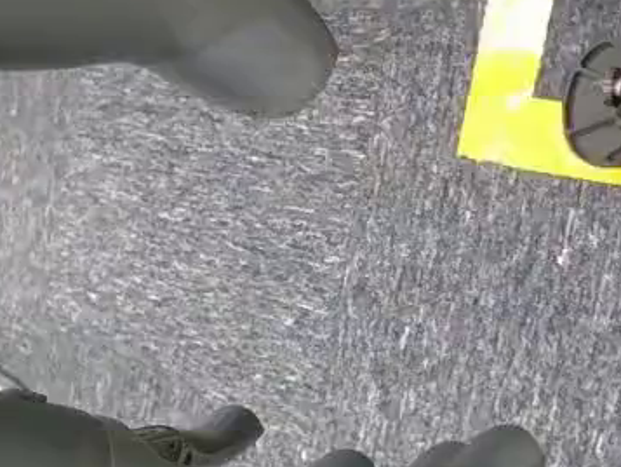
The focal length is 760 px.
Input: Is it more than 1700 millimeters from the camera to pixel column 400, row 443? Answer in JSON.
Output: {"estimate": false}
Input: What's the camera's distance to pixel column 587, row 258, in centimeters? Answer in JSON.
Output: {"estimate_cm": 63.8}
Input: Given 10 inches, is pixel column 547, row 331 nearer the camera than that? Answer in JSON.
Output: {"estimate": false}
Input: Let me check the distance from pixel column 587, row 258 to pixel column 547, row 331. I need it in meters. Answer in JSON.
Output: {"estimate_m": 0.073}
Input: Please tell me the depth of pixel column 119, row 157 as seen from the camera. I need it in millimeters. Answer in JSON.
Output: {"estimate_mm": 1006}
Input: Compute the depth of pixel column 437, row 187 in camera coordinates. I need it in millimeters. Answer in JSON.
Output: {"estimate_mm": 732}
